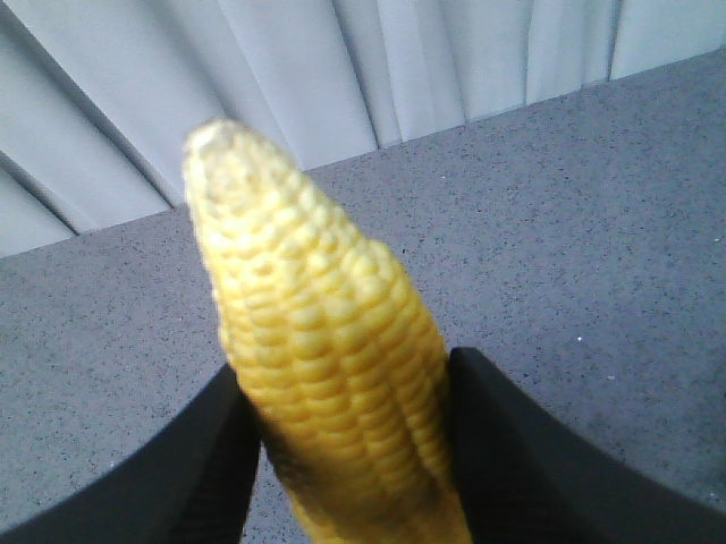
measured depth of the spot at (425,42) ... 493 millimetres
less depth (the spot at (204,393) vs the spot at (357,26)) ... the spot at (204,393)
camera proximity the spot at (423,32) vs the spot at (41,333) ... the spot at (423,32)
